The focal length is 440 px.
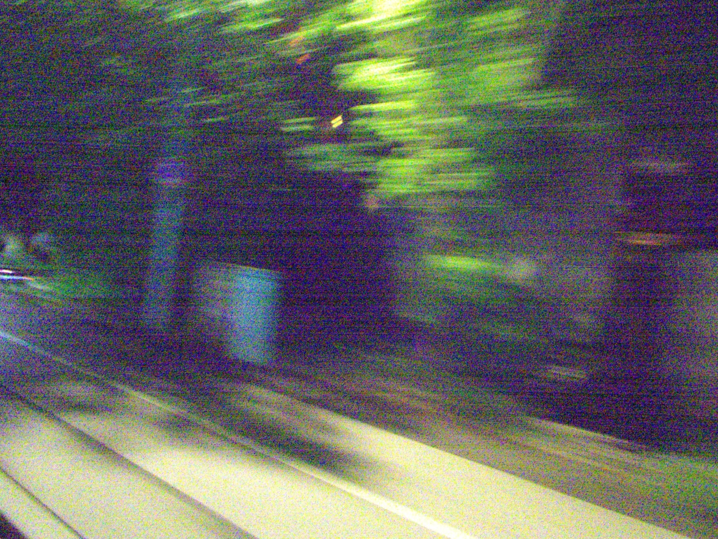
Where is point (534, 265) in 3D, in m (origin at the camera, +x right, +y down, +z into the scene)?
(5.63, -0.12, 13.99)

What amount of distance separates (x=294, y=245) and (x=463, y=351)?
9864 mm

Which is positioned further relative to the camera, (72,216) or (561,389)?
(72,216)

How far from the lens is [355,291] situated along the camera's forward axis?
1367 centimetres

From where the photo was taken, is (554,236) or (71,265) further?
(554,236)

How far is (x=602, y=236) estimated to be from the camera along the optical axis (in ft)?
42.8

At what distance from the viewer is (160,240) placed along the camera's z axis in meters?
8.83

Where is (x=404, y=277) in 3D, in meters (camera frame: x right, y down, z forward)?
(1.67, 0.29, 16.25)

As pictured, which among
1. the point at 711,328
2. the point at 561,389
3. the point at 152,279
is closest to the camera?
the point at 711,328

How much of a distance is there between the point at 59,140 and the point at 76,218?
133cm

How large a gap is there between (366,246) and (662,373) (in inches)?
342

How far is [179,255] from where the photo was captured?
24.8 feet

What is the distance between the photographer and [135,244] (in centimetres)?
729

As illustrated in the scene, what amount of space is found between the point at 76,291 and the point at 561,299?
12.6 meters

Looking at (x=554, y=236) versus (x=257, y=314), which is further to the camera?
(x=554, y=236)

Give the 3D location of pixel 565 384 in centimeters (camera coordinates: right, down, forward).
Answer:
(341, 183, 715)

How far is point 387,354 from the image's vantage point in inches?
300

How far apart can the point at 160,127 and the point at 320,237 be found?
8.63 metres

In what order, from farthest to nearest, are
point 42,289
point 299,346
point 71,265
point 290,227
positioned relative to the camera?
point 290,227
point 42,289
point 71,265
point 299,346

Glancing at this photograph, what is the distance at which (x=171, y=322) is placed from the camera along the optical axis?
7.01m

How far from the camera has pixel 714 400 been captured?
413cm

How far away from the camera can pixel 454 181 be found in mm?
4878

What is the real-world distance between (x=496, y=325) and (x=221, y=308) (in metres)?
3.34
